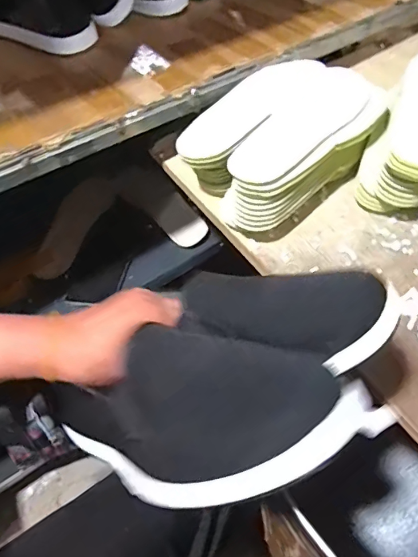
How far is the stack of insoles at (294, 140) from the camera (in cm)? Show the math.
Edge pixels: (226, 223), (372, 84)
Physical size ≈ 24.2 cm
Size in pixels = sqrt((372 - 226)^2 + (223 - 84)^2) = 202 px
Focal length ≈ 450 px
Depth = focal length * physical size / size in pixels = 450 * 24.2 / 202 = 53.9 cm
